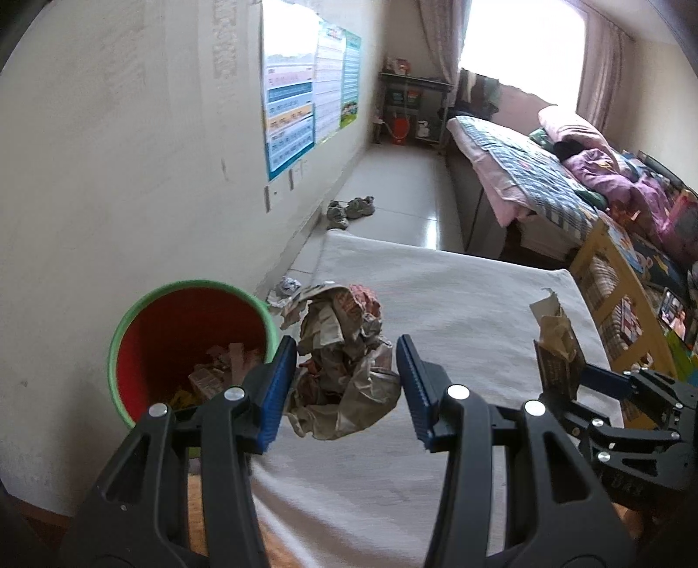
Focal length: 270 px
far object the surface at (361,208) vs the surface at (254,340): the surface at (361,208)
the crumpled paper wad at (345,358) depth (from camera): 11.3cm
